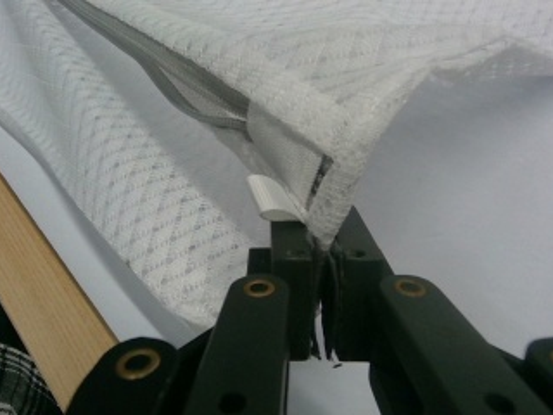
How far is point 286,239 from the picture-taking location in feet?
0.292

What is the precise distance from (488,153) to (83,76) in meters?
0.198

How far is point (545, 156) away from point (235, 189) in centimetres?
13.4

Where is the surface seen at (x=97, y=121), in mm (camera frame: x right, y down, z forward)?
(-84, -40, 176)

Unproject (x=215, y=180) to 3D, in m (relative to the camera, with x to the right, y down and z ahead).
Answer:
(-0.028, -0.012, 0.169)

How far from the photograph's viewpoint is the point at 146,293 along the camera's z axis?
158 millimetres

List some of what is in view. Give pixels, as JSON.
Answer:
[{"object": "small white tag", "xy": [273, 197]}]

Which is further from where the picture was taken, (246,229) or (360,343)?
(246,229)

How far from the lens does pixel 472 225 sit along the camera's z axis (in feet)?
0.494

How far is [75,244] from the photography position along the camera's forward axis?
0.171 m

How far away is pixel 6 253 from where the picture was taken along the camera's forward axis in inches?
6.99

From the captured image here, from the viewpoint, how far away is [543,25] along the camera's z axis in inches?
7.13

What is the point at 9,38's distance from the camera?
0.223 metres

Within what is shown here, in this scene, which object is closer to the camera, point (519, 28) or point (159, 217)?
point (159, 217)

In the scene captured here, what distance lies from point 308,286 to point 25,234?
0.164 meters

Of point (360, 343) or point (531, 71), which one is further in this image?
point (531, 71)

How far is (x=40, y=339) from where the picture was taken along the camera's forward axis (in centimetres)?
15.8

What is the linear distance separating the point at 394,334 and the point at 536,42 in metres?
0.185
